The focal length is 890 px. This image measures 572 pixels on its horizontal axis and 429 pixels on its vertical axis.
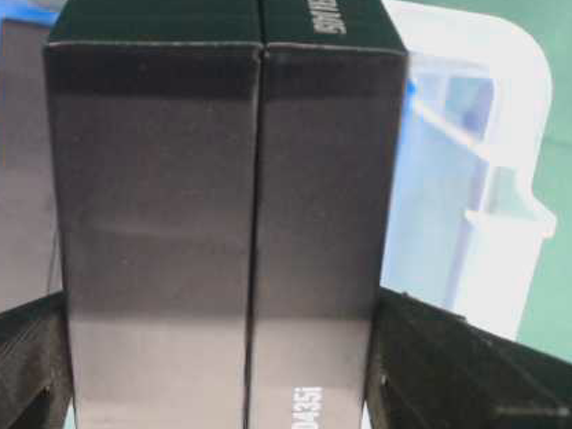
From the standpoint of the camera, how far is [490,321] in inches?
11.63

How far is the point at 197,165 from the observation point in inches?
4.97

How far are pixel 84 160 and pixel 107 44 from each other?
1.7 centimetres

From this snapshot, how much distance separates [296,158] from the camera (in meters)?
0.129

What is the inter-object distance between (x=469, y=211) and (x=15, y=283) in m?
0.167

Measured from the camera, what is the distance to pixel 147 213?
13.0 centimetres

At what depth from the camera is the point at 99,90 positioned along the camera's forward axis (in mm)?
117

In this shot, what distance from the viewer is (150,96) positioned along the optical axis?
11.9 centimetres

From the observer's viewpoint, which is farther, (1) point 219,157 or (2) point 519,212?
(2) point 519,212

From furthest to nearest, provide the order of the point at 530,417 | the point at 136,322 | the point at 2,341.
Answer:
the point at 136,322 > the point at 2,341 > the point at 530,417

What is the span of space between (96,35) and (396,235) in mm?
306

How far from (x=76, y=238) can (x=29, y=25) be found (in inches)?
8.02

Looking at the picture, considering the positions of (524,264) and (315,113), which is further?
(524,264)

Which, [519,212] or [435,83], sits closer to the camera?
[519,212]

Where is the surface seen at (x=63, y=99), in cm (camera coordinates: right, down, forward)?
(-2.9, -1.5, 11.6)

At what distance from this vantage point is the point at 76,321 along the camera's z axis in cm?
13.8

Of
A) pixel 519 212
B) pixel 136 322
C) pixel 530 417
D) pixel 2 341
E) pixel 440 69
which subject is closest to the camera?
pixel 530 417

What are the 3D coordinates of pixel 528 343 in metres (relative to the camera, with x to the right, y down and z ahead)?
(0.124, 0.066, 0.464)

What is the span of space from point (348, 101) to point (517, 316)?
19.3cm

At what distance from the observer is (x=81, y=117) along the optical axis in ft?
0.389

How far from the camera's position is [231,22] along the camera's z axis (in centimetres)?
12.5

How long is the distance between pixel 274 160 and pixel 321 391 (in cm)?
4.5

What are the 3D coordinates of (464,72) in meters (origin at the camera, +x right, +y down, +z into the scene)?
(0.061, -0.049, 0.318)
